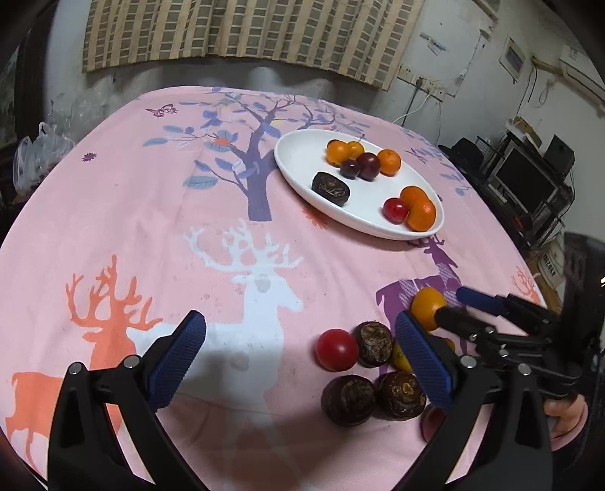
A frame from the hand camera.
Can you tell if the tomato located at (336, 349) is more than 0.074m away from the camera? Yes.
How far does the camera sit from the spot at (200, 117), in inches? 14.0
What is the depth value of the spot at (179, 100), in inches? 15.5
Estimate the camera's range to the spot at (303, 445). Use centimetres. 11.1
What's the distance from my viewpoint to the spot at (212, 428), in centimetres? 10.5
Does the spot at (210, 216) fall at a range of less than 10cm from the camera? No.
